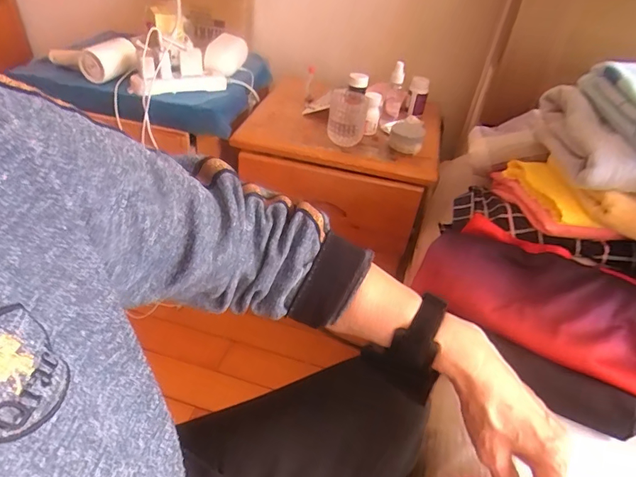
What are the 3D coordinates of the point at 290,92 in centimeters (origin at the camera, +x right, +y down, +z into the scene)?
(-6.7, -35.2, 106.0)

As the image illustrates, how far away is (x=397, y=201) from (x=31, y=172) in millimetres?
734

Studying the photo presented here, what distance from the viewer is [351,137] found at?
0.868 metres

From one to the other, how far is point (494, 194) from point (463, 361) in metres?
0.487

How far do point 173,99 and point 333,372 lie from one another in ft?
2.192

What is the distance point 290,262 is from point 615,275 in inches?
18.10

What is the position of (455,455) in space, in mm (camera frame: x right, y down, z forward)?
(155, 246, 504)

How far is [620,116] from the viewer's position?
1.855ft

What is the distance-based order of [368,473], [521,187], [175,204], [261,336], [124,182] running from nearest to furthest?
1. [124,182]
2. [175,204]
3. [368,473]
4. [521,187]
5. [261,336]

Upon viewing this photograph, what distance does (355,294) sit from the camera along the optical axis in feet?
1.169

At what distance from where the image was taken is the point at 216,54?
1035mm

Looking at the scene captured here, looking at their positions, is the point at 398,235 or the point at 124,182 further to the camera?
the point at 398,235

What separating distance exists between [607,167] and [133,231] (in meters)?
0.553

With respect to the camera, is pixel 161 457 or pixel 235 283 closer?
pixel 161 457

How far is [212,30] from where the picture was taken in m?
1.085

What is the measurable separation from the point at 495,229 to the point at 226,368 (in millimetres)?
663

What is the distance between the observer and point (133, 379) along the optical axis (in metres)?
0.232

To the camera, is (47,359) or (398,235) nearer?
(47,359)

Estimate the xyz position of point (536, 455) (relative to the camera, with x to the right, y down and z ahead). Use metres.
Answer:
(0.162, 0.162, 0.333)

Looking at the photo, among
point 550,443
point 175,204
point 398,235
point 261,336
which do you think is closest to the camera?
point 175,204

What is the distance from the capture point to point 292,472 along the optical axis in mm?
416

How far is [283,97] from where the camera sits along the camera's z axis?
1046 mm

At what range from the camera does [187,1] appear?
1.109 metres
